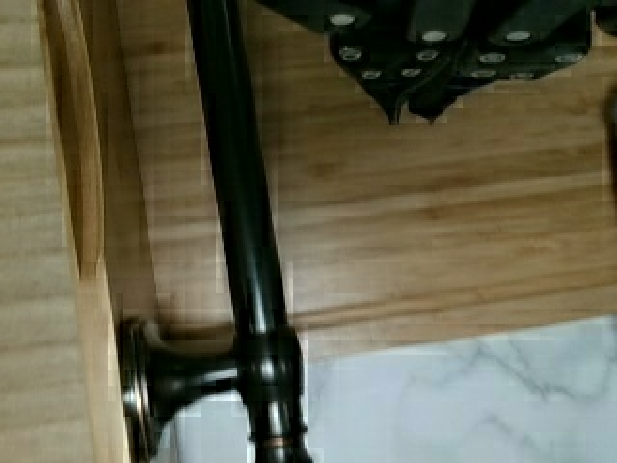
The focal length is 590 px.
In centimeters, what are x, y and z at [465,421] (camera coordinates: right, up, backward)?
(8.2, -9.9, -31.5)

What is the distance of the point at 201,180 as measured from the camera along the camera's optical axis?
0.994 feet

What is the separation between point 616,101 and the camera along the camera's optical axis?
0.308 metres

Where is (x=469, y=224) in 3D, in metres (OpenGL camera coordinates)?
(0.083, 0.003, -0.308)

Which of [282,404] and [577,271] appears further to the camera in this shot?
[577,271]

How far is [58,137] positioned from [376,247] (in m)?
0.161

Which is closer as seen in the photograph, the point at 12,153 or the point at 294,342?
the point at 294,342

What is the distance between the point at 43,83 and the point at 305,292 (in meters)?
0.170

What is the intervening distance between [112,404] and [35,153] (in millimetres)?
152

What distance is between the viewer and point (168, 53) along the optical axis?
0.308 m

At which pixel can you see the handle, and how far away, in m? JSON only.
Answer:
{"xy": [238, 193], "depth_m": 0.243}

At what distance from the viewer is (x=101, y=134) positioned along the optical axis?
23.1cm

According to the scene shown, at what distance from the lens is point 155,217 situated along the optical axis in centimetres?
29.9

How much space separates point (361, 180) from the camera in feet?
1.004

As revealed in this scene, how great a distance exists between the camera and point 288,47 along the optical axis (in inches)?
12.18

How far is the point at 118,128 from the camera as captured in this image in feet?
0.877

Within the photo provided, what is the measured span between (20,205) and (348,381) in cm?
18.8
